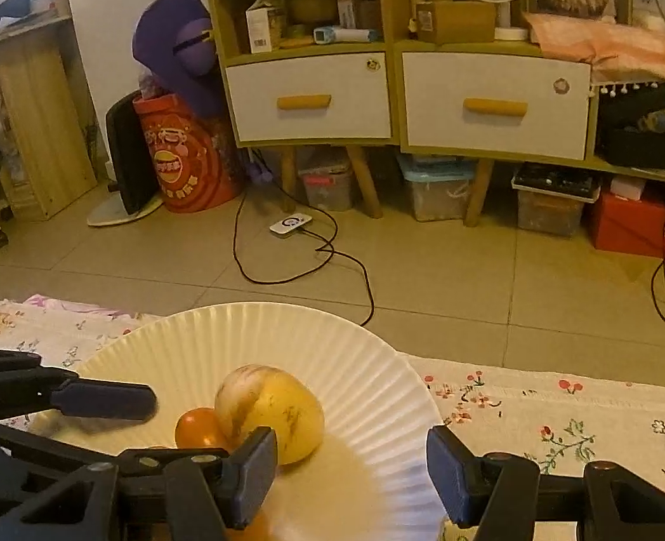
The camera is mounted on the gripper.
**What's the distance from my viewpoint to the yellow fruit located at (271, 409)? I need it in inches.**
The depth is 7.4 in.

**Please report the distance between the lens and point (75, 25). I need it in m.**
Point (75, 25) sits about 1.341 m away.

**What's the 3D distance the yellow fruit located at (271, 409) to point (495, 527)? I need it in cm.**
I'd say 13.7 cm.

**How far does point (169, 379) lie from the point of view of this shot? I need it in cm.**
About 25.0 cm from the camera.

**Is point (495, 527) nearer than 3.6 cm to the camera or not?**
No

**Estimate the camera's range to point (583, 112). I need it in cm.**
About 77.2 cm from the camera.

